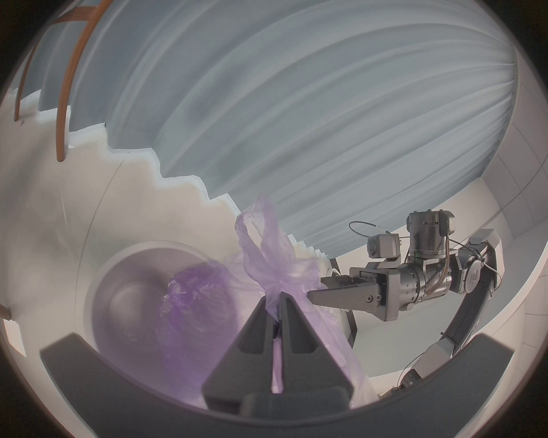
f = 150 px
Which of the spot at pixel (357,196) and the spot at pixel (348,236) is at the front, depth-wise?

the spot at pixel (357,196)

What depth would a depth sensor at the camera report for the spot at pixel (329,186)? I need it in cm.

67.3 centimetres

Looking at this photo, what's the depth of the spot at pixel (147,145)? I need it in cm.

37.1 centimetres

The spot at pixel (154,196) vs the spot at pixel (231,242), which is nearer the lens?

the spot at pixel (154,196)

